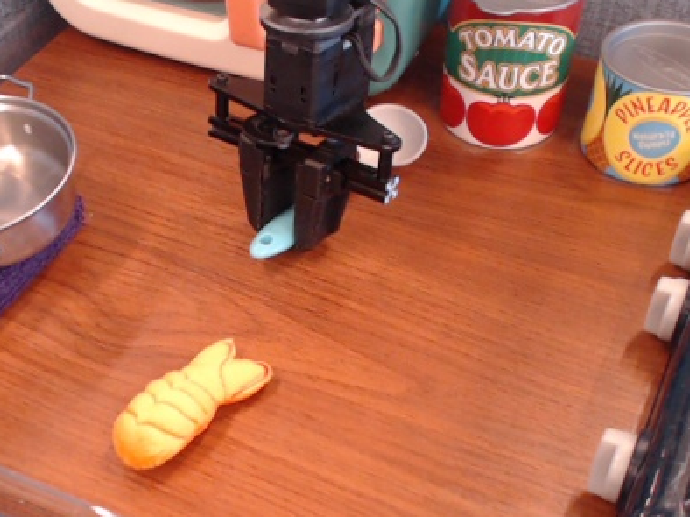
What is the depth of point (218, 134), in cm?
51.1
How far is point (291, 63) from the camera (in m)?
0.455
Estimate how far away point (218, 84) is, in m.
0.494
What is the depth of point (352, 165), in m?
0.473
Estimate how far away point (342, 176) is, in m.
0.477
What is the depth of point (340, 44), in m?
0.457
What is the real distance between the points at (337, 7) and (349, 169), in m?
0.070
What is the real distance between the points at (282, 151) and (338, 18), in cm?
7.1
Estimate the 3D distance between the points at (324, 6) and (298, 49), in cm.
2.3
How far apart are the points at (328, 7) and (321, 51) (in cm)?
1.9
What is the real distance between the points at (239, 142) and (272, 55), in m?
0.057
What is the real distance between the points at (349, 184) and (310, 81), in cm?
5.1
